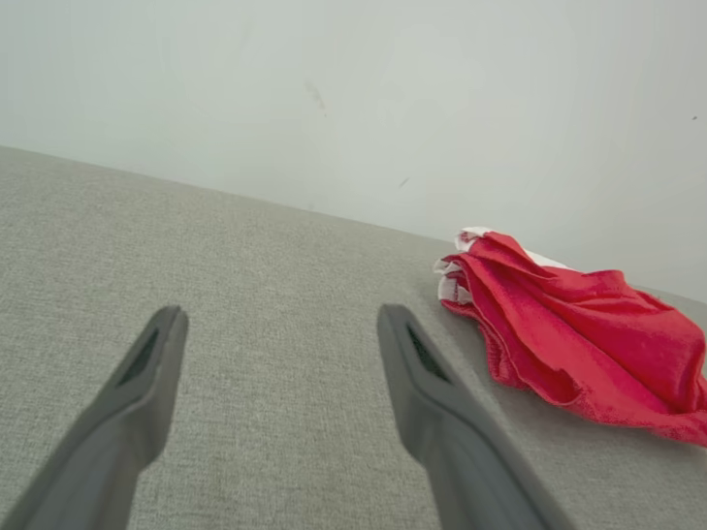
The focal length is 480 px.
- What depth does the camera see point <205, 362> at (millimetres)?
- About 236 millimetres.
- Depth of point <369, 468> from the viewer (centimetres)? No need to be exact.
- About 22 centimetres.
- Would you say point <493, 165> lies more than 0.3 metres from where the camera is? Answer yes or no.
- Yes.
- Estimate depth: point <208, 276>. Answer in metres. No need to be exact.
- About 0.30 metres.
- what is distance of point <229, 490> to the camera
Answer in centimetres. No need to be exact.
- About 19 centimetres.
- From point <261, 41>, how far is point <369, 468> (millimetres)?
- About 514 millimetres.
